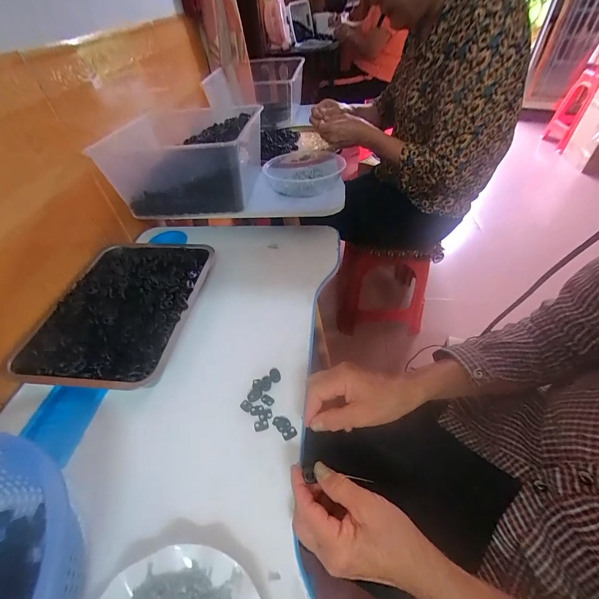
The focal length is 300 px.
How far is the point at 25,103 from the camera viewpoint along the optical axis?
451 mm

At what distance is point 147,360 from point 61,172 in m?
0.38

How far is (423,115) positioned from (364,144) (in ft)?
0.48

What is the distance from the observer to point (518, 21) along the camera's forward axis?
56.2 centimetres

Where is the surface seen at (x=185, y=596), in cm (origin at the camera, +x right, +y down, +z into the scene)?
(-10.2, 26.7, 26.9)

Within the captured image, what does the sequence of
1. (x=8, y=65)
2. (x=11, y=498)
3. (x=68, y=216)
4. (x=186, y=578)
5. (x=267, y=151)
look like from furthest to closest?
(x=267, y=151)
(x=68, y=216)
(x=8, y=65)
(x=11, y=498)
(x=186, y=578)

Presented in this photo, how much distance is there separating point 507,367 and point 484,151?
0.61m

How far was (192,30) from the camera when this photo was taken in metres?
0.86

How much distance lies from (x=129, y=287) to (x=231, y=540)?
0.38 meters

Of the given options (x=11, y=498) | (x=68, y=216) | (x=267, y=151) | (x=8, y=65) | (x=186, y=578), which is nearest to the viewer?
(x=186, y=578)

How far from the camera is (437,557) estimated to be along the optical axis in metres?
0.26

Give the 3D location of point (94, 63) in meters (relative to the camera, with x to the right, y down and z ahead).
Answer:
(-0.393, -0.453, 0.571)

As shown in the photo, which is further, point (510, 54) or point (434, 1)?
point (434, 1)

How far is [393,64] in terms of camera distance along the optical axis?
7.243ft

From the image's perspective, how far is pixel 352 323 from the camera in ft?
3.96

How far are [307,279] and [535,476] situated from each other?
1.560 ft

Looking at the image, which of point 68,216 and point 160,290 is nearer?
point 160,290

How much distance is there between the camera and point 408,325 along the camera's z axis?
1.26 m

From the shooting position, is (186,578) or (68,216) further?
(68,216)

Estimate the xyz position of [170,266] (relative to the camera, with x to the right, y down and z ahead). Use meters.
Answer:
(-0.233, -0.059, 0.537)

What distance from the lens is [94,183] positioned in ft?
1.97

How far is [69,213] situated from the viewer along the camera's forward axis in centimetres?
55.9

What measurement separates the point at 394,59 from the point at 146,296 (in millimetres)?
2620
